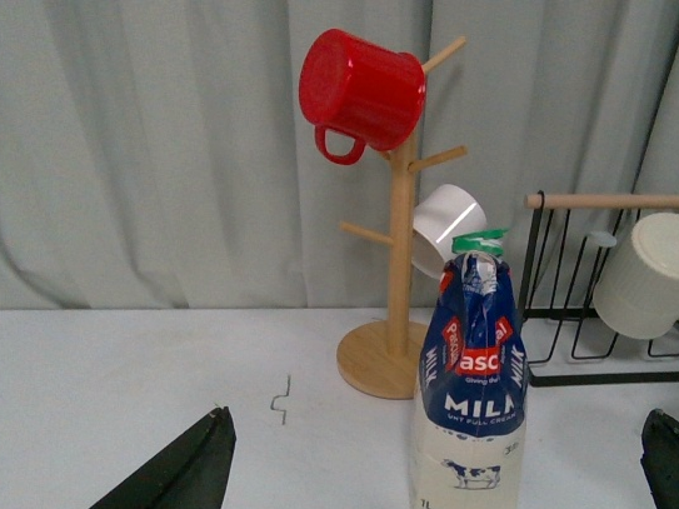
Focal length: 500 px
If the robot's rightward approach in the camera view was meant to end in line with the green cap @ (488, 240), which error did it make, stopped short or overshot? stopped short
Should a planner that only sees the right half of the picture be able to grasp the green cap @ (488, 240)? yes
